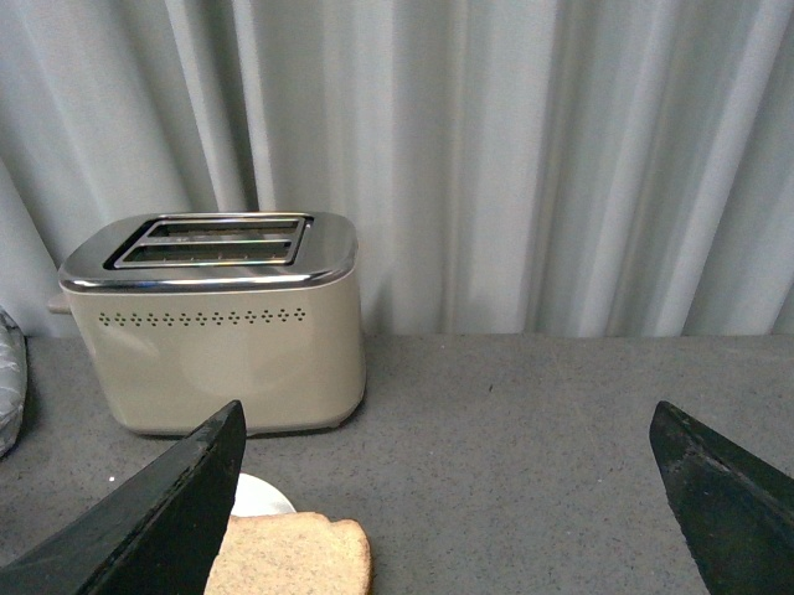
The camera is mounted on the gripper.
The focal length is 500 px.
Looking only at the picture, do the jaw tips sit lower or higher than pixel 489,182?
lower
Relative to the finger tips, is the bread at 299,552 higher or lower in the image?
lower
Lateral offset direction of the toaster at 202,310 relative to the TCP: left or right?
left
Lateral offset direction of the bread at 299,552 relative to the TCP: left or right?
left
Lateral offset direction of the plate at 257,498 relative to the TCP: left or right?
left
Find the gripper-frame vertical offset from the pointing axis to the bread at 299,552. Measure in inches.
10.2 in down
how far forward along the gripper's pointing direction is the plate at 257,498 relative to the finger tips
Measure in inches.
7.8 in
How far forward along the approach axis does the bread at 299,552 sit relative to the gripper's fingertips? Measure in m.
0.137 m
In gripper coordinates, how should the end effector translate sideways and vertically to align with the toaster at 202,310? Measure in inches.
6.6 in to the left, 5.3 in down
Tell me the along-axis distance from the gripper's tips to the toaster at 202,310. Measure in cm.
26.7 cm
